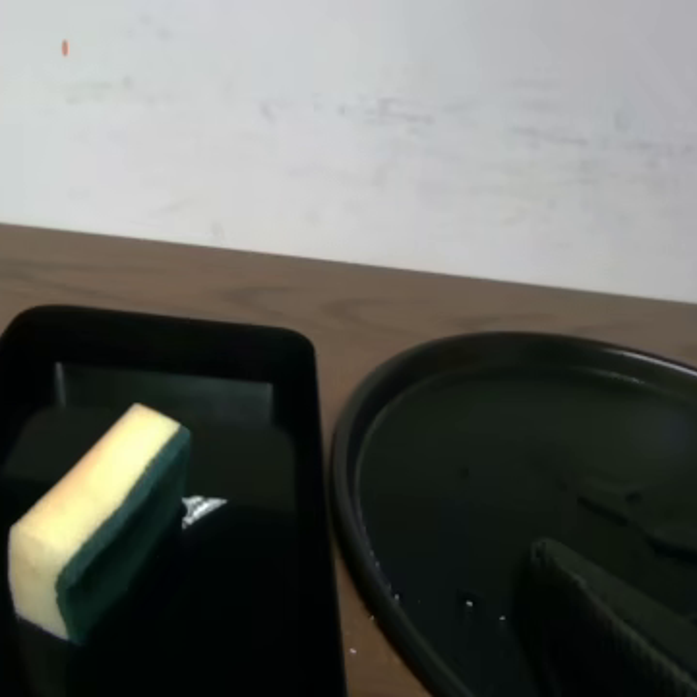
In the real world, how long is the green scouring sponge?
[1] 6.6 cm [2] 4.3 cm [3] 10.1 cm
3

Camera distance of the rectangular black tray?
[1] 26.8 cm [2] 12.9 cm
1

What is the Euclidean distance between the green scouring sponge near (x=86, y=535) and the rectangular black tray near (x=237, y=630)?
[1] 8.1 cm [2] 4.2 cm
1

